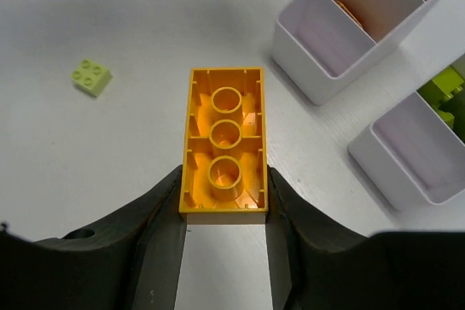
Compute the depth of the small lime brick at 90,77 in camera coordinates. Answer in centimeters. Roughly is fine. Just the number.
37
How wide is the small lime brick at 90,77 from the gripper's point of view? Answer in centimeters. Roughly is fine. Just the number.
4
